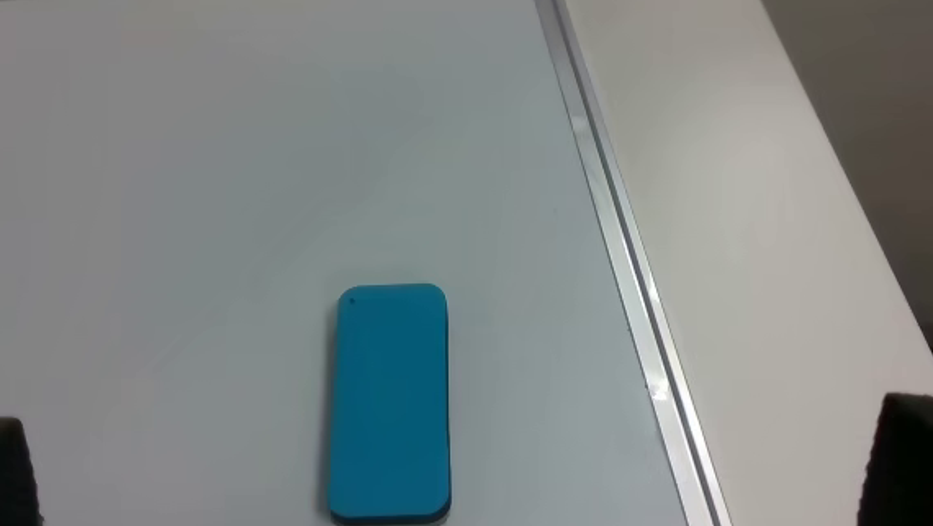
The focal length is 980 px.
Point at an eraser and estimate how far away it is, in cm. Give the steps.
Location: (390, 402)
Edge pixels: (328, 406), (447, 406)
Size in the image = 447 - 328 = 119 px
Actual size ≈ 5.3 cm
Depth = focal length · actual size / size in the image = 980 · 5.3 / 119 = 43.6 cm
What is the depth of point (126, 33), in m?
0.62
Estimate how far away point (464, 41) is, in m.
0.61
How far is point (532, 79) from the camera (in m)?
0.59
